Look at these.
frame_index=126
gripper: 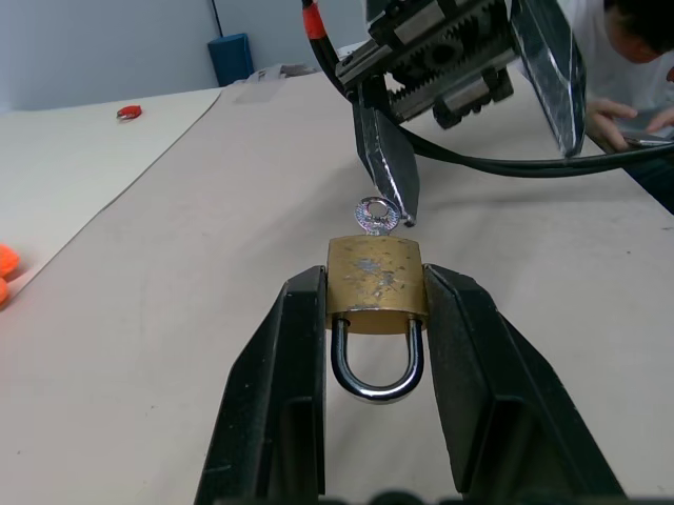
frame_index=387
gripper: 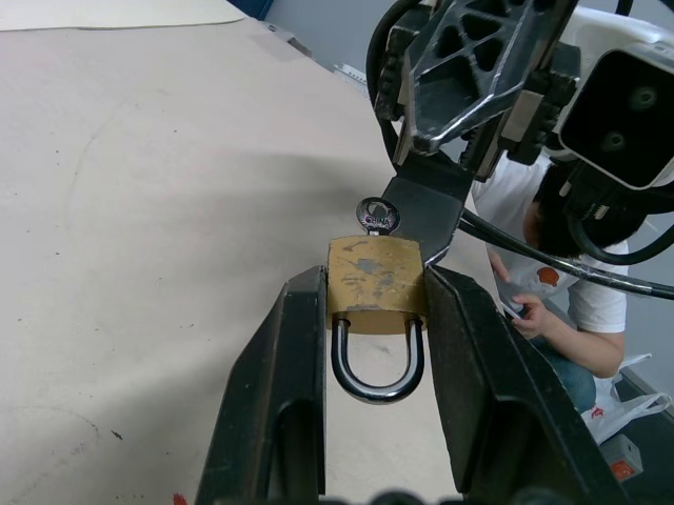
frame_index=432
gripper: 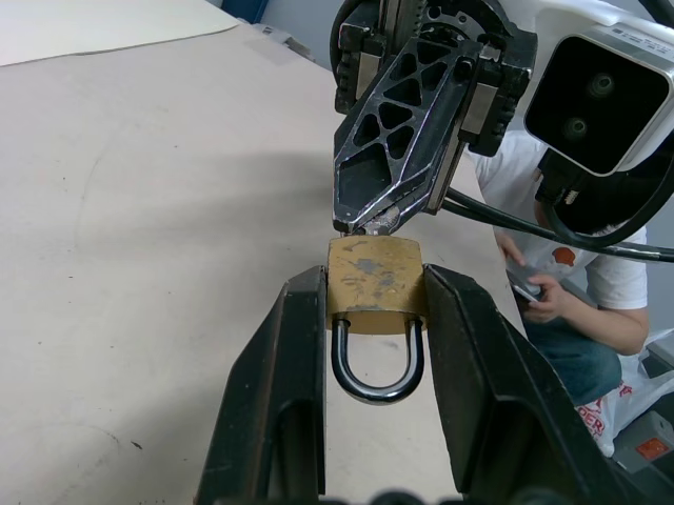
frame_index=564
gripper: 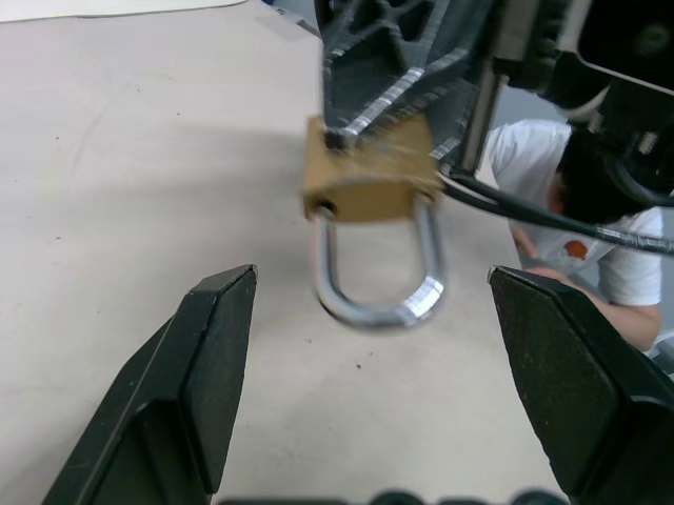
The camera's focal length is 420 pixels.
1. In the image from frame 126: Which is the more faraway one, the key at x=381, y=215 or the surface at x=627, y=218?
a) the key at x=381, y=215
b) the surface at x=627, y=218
b) the surface at x=627, y=218
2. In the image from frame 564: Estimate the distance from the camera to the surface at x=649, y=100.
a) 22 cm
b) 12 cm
b) 12 cm
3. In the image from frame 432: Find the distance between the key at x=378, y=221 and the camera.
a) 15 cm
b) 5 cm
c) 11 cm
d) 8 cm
c) 11 cm
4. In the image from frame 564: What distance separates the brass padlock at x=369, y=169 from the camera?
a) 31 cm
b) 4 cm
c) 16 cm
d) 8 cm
d) 8 cm
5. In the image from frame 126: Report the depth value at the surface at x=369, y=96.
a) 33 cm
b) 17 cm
b) 17 cm
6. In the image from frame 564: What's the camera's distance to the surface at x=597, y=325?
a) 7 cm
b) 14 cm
a) 7 cm
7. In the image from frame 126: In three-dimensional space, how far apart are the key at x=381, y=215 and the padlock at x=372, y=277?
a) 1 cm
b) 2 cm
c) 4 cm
c) 4 cm
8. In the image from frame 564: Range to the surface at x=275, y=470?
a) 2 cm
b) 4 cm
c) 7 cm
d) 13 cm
d) 13 cm
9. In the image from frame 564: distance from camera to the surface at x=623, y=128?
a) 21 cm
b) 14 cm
b) 14 cm
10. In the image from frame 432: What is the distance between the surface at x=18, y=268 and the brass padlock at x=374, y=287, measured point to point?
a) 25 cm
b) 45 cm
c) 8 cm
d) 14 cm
d) 14 cm
